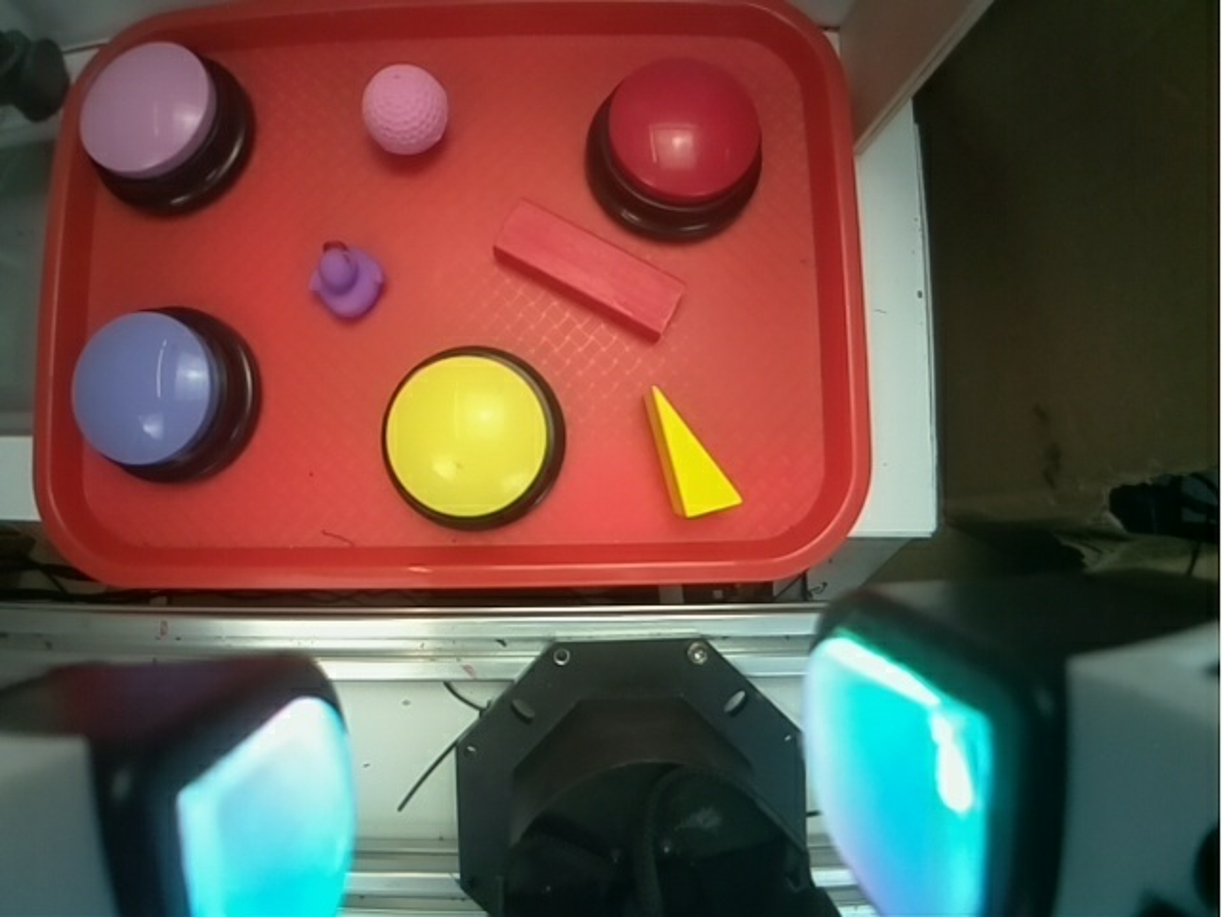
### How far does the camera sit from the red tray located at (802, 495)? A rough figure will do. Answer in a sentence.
The range from the camera to the red tray located at (802, 495) is 12 in.

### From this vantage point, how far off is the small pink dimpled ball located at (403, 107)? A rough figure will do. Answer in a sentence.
In camera coordinates, the small pink dimpled ball located at (403, 107) has a depth of 11 in.

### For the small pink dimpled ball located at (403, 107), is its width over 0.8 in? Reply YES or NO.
YES

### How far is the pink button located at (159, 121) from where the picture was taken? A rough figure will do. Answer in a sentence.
From the look of it, the pink button located at (159, 121) is 11 in from the camera.

